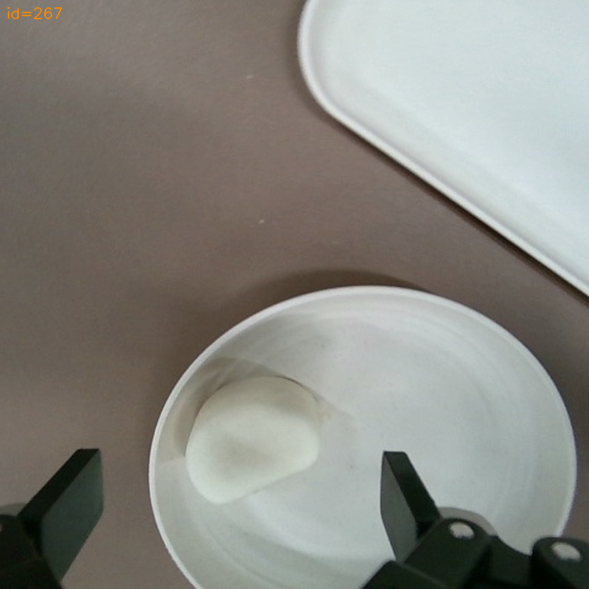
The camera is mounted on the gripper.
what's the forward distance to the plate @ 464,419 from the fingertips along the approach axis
Estimated 6.7 centimetres.
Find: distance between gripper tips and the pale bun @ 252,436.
Approximately 4.4 centimetres.
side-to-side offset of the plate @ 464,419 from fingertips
I'd say 10.5 centimetres to the right.
